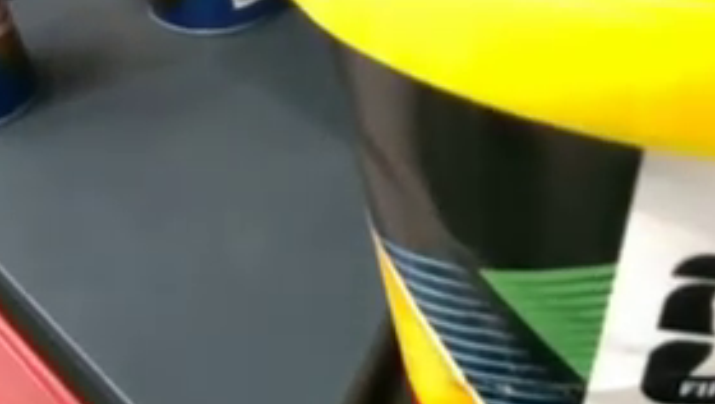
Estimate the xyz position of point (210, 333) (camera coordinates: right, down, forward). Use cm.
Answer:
(-4.8, 4.5, 29.2)

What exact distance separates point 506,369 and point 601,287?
11 mm

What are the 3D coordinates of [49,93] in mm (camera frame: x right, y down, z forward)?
(-130, -45, 403)

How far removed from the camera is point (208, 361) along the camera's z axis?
283 mm

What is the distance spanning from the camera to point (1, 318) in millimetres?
311

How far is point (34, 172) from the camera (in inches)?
14.27

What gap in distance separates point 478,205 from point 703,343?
0.057 feet

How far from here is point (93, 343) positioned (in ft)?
0.960

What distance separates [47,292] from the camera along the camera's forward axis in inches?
12.27

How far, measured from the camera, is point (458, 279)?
0.055 m

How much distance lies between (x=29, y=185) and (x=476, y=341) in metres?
0.328

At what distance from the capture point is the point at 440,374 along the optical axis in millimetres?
63

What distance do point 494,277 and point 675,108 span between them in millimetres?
17

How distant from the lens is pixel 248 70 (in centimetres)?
40.9

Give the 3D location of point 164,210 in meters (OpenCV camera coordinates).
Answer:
(-0.071, 0.005, 0.341)

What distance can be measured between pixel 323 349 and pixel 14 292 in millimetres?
115

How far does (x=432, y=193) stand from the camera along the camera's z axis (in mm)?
52
